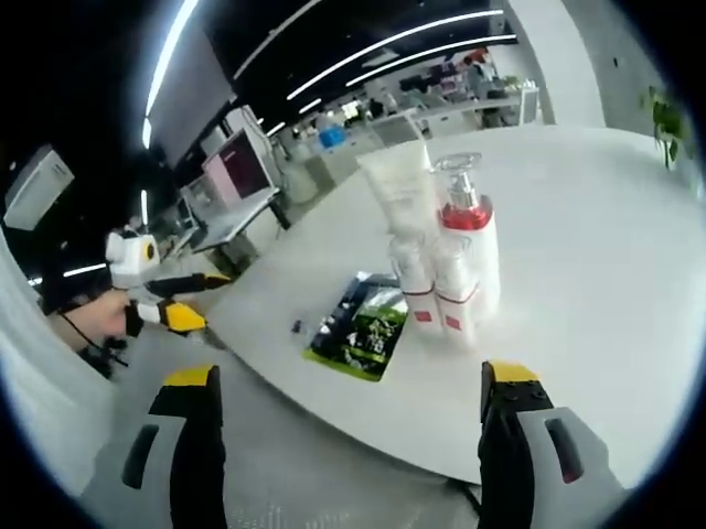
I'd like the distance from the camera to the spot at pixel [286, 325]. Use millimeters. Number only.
364
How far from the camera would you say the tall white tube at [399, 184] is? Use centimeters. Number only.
17.5
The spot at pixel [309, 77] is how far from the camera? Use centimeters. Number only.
352.1
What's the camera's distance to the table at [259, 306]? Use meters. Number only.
0.452
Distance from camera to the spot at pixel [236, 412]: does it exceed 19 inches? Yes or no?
no
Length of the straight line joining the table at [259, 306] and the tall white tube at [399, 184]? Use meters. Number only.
0.386
